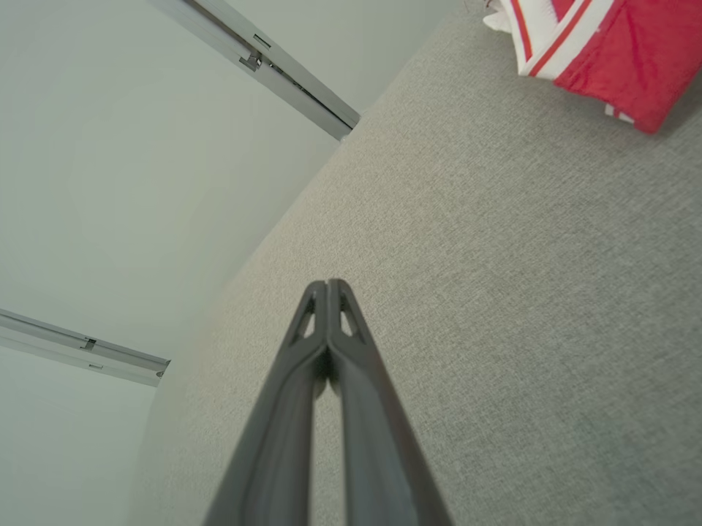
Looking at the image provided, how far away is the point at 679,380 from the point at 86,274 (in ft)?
3.80

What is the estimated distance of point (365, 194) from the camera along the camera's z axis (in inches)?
13.17

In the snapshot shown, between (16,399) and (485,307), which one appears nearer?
(485,307)

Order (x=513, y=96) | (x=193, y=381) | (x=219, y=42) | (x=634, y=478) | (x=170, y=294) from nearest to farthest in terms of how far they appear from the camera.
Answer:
(x=634, y=478) → (x=513, y=96) → (x=193, y=381) → (x=219, y=42) → (x=170, y=294)

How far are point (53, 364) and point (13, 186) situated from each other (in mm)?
535

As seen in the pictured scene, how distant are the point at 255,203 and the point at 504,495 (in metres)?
0.81

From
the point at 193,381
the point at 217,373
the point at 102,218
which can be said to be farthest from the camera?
the point at 102,218

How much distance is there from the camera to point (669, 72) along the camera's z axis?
15.4 cm

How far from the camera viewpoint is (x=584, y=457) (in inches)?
6.00

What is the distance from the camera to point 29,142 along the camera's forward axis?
67.9 centimetres

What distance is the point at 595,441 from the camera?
0.15 meters

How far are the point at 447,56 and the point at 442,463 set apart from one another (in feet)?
1.09

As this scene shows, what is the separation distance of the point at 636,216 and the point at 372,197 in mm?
193

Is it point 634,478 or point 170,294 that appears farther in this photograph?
point 170,294

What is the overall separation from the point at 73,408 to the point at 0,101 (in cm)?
78.6

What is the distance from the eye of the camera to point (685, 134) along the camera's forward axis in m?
0.16

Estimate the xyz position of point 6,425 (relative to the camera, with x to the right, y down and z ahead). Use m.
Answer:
(-0.878, 0.418, 0.810)

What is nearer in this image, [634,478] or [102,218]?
[634,478]

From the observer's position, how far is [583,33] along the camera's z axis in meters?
0.17

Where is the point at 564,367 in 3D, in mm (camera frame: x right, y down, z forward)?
(94, 46, 167)

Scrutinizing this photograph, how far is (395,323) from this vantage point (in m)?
0.24

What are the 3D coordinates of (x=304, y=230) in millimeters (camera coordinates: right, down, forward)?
(-53, -37, 407)

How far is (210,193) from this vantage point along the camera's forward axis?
84.3 cm
